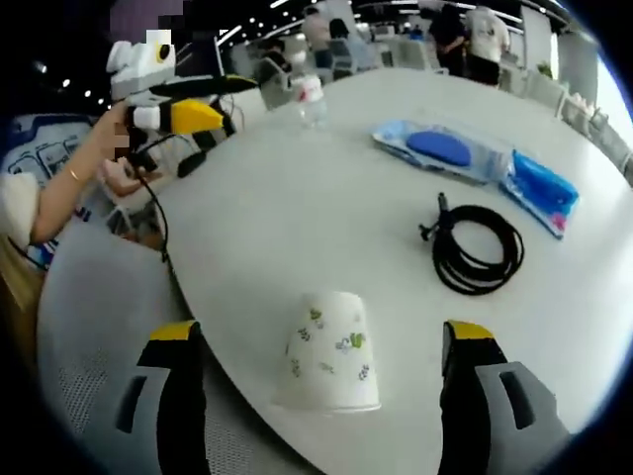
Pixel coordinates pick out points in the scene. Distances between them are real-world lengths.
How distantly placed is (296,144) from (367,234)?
261 millimetres

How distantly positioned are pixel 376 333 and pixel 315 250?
0.350 feet

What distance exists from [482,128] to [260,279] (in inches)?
19.80

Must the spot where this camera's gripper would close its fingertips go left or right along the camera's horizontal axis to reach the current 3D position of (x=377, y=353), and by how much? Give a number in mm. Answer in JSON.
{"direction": "right", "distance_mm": 35}

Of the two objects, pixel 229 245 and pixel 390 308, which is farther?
pixel 229 245

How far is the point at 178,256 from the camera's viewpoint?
0.274m

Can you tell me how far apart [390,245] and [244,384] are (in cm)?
19.8

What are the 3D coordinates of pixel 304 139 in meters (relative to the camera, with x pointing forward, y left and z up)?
(0.395, 0.033, 0.192)

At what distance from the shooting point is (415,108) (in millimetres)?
402

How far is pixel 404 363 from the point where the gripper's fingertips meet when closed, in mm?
73

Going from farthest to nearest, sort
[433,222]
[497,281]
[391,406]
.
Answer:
[433,222] → [497,281] → [391,406]

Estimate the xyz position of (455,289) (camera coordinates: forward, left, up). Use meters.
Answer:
(0.157, -0.122, -0.051)

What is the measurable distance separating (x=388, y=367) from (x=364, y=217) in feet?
0.523

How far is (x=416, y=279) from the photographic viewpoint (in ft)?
0.575

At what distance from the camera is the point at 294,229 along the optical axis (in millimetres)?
249

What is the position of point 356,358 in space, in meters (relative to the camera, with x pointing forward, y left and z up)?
(0.106, -0.021, -0.073)

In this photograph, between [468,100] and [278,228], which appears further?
[468,100]

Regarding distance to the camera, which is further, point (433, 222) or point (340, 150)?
point (340, 150)

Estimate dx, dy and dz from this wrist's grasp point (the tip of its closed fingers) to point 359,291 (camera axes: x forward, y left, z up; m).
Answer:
(0.056, -0.024, 0.003)

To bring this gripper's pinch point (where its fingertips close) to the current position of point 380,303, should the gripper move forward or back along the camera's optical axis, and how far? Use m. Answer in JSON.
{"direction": "forward", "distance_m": 0.044}

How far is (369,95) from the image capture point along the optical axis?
0.508 m

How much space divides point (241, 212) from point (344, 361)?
255mm

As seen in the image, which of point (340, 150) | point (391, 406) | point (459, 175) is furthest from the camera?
point (340, 150)

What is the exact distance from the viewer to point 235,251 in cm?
25.0

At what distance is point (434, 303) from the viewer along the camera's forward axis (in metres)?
0.157

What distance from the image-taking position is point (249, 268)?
22.8 centimetres

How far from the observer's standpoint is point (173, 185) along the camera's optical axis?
17.88 inches
